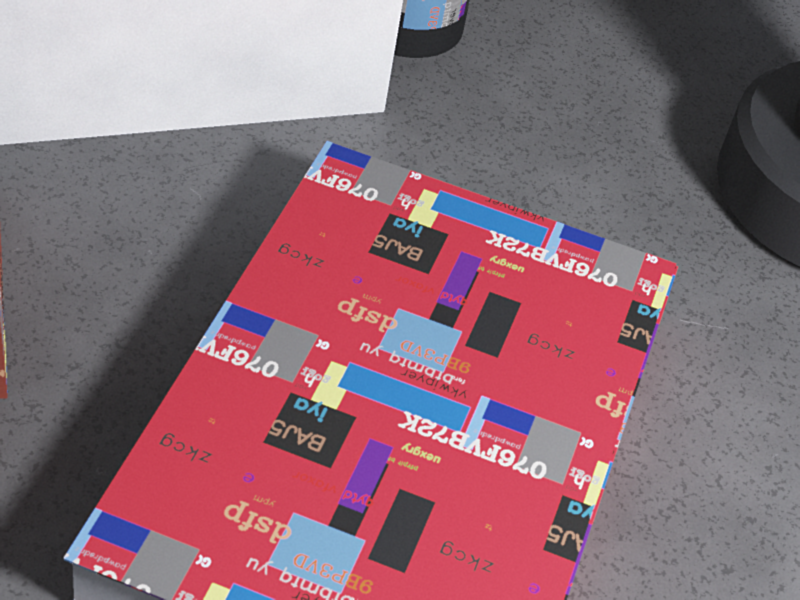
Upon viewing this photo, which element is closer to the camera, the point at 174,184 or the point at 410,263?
the point at 410,263

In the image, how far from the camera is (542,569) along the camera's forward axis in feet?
1.419

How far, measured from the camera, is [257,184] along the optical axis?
1.855ft

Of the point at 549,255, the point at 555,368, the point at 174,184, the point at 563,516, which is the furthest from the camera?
the point at 174,184

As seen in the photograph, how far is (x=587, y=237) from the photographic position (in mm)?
528

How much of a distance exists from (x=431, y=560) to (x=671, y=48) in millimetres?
315

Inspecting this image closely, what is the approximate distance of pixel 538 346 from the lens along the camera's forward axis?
49.1 centimetres

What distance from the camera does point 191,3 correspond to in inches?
21.16

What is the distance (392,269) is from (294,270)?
0.033 metres

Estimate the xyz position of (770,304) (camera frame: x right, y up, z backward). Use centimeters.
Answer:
(13.8, -0.2, -56.0)

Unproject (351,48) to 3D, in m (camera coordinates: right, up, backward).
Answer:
(-0.019, 0.096, -0.574)

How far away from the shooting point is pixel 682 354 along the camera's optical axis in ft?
1.760

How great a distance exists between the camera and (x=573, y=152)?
603 millimetres

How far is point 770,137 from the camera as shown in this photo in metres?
0.570

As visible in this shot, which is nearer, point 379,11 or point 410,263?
point 410,263

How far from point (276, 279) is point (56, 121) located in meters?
0.125

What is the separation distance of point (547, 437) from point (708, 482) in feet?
0.225

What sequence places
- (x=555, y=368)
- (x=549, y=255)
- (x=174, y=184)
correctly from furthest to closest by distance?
(x=174, y=184)
(x=549, y=255)
(x=555, y=368)

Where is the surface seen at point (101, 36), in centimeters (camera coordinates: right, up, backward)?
(-10.7, 9.4, -53.7)

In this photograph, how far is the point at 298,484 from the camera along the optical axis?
0.441m

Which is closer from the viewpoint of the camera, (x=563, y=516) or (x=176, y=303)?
(x=563, y=516)

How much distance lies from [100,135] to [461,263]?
0.156m

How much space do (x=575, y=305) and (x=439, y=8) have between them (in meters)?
0.168
